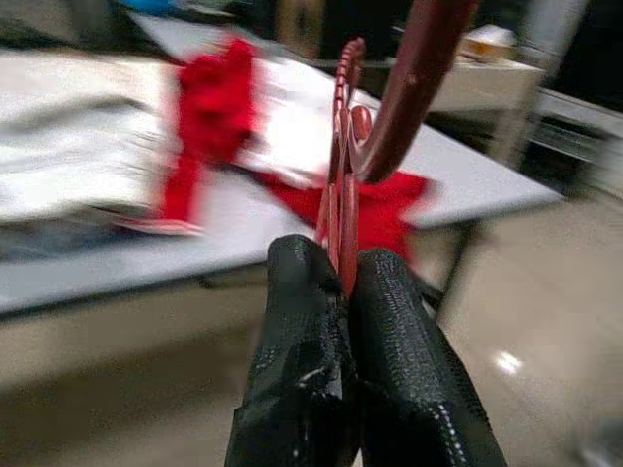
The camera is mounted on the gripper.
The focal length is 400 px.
depth of pixel <156, 291>
A rough figure will do. Answer in a sentence.
Answer: The depth is 28 cm.
Looking at this photo, what's the depth of pixel <20, 263>? A rough figure will do. Tell me briefly.
Answer: About 28 cm.
Where along the depth axis is pixel <127, 163>, counting from the camera? A rough figure will do. Tell me briefly.
Answer: Around 29 cm.
Any idea how far pixel <77, 209> is from pixel <169, 259>? A rough figure will do. Tell me briefly.
Answer: Estimated: 7 cm.
Give the 3D distance separating pixel <156, 291> and pixel <117, 215>. A rough figure will do. Tell me briefly.
Answer: Just about 6 cm.
Is pixel <169, 259> set back farther from the camera than pixel <77, 209>? Yes or no?
Answer: yes
Depth reading at pixel <117, 215>? A rough figure will do. Tell me briefly.
Answer: Around 28 cm.
